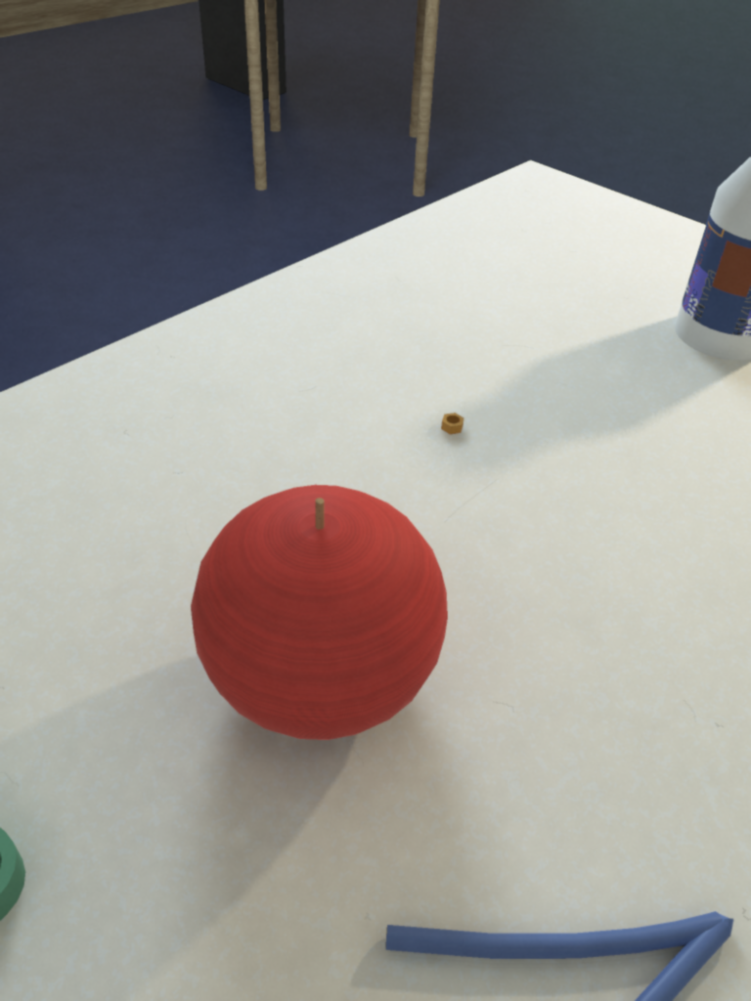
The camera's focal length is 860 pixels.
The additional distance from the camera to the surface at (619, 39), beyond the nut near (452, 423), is 272 cm.
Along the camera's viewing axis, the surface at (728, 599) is 33 cm out.
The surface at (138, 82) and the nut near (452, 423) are 262 cm apart.
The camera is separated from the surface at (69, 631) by 31 cm.
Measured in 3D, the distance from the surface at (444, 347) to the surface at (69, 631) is 24 cm.
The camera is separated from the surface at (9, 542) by 34 cm.
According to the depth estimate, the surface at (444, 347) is 46 cm from the camera.
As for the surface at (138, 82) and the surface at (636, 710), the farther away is the surface at (138, 82).
